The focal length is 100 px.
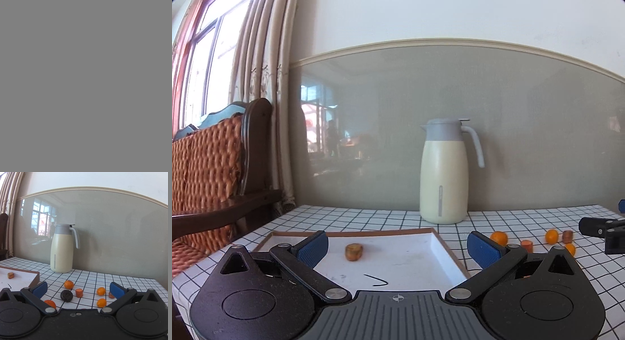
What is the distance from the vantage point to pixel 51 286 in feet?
1.245

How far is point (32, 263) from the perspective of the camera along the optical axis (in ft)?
2.014

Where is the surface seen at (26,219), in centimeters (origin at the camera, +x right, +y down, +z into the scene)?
(-47.4, -31.0, 66.2)

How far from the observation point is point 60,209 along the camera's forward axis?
1.972 ft

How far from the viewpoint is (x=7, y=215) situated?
2.008ft

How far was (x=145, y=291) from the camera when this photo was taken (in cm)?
39.2

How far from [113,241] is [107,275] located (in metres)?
0.212

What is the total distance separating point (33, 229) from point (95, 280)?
590 millimetres

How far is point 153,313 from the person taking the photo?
44 millimetres

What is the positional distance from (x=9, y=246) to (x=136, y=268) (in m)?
1.045

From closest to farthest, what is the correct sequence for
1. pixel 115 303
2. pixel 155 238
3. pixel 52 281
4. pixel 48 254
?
1. pixel 115 303
2. pixel 52 281
3. pixel 155 238
4. pixel 48 254

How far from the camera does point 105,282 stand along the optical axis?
0.469 m

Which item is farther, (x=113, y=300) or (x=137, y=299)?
(x=113, y=300)

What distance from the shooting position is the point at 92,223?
58.0 cm

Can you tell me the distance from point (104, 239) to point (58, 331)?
0.582 metres

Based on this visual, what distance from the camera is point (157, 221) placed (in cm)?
48.9

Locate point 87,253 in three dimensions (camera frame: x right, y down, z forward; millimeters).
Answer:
(23, -17, 618)

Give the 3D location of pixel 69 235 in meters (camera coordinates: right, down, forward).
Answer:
(-0.079, -0.111, 0.504)

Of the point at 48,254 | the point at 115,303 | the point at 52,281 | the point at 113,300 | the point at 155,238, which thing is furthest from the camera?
the point at 48,254

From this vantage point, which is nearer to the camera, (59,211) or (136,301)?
(136,301)

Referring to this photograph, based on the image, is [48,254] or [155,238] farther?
[48,254]

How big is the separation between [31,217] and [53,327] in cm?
81.2

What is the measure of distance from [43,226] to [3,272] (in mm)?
427
